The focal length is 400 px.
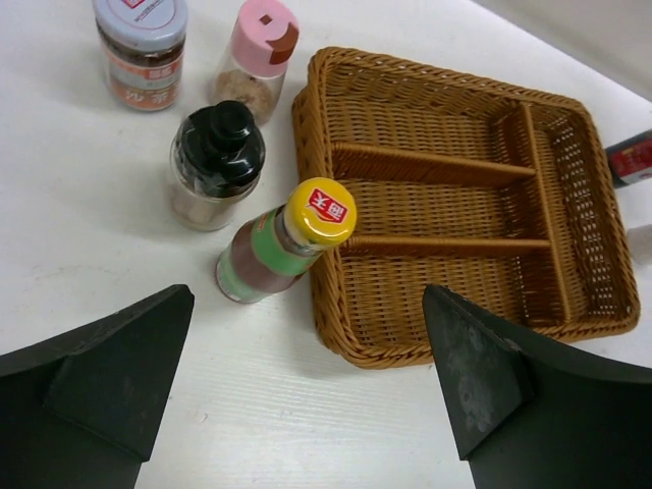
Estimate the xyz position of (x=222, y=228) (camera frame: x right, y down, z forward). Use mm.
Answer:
(-86, -19, 355)

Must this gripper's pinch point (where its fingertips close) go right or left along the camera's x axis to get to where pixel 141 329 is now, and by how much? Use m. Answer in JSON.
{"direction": "left", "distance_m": 0.044}

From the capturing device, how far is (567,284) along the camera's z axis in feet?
1.610

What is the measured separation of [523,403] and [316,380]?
296 millimetres

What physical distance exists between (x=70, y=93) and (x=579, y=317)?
1.923 feet

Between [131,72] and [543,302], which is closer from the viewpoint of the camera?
[131,72]

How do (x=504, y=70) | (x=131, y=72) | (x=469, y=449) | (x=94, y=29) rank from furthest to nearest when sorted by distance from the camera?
(x=504, y=70), (x=94, y=29), (x=131, y=72), (x=469, y=449)

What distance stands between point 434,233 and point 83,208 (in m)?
0.339

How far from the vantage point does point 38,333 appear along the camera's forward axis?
0.943 feet

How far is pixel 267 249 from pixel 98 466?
0.450ft

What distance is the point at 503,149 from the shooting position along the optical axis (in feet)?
1.587

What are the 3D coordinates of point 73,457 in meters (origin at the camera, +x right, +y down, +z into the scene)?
(-0.050, 0.043, 0.080)

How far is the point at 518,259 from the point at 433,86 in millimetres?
220

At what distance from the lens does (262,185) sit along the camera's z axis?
14.90 inches

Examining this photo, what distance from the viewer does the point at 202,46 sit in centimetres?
38.6

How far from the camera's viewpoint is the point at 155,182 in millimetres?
341

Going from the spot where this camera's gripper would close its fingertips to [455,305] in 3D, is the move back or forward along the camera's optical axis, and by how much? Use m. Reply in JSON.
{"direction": "back", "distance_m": 0.031}

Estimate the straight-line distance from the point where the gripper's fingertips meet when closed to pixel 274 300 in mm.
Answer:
214

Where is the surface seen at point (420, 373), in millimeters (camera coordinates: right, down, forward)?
(103, 124, 399)

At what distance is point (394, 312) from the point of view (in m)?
0.392

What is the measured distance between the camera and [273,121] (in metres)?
0.398

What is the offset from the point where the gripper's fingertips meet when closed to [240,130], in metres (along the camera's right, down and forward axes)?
(-0.040, -0.086, 0.081)

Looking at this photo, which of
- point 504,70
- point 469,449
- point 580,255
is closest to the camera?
point 469,449

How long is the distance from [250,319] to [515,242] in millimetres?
277

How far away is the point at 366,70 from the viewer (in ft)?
1.285

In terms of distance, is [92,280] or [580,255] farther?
[580,255]
